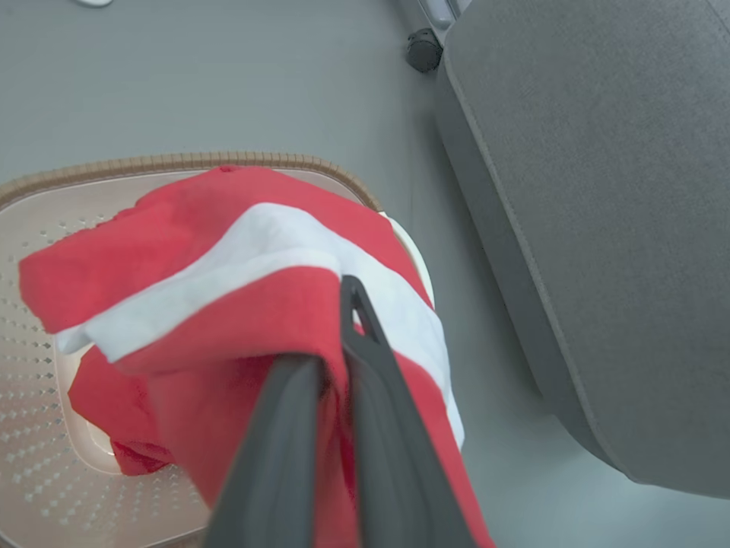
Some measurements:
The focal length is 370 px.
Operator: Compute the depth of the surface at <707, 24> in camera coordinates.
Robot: roughly 27.0 centimetres
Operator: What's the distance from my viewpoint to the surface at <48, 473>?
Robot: roughly 23.3 centimetres
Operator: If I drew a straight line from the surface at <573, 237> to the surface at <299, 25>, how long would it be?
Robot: roughly 48.6 centimetres
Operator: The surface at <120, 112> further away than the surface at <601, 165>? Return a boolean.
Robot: true
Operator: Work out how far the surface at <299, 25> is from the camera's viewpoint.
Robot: roughly 53.8 centimetres
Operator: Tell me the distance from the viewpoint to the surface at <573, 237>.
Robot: roughly 36.3 centimetres
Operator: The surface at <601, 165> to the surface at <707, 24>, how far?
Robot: roughly 12.0 centimetres
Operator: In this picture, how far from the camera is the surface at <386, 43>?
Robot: roughly 60.3 centimetres
